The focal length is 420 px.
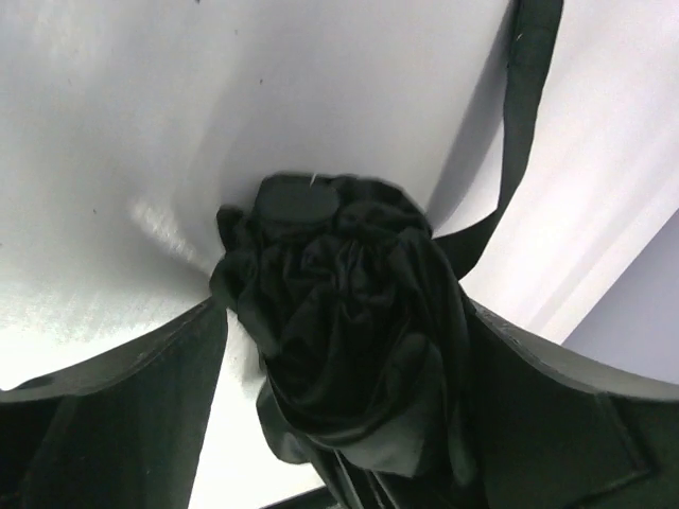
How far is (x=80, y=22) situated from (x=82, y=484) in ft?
0.283

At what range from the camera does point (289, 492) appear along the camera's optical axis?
1.005 ft

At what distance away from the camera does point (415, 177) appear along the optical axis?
0.180 meters

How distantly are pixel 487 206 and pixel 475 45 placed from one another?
100 mm

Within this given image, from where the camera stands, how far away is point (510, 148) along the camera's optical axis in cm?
19.4

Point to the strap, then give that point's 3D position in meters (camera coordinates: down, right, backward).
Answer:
(522, 127), at (-0.060, 0.082, -0.189)

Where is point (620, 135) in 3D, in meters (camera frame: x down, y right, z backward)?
(-0.088, 0.200, -0.296)

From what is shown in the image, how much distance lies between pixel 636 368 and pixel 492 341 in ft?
2.422

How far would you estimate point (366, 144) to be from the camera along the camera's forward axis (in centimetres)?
15.1

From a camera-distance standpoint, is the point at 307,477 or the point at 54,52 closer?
the point at 54,52

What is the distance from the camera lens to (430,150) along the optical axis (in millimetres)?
175

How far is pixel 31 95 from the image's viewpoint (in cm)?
8.6

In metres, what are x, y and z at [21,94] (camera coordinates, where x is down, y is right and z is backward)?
(-0.034, -0.066, -0.085)

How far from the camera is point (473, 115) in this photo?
0.178 metres

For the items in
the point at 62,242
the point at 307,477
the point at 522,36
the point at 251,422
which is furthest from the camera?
the point at 307,477

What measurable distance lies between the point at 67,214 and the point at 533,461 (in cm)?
11.9

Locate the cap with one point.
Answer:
(296, 202)

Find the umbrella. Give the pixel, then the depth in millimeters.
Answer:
(351, 414), 97 millimeters

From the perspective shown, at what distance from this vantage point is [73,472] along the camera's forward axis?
6.0 cm

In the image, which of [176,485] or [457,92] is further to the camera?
[457,92]
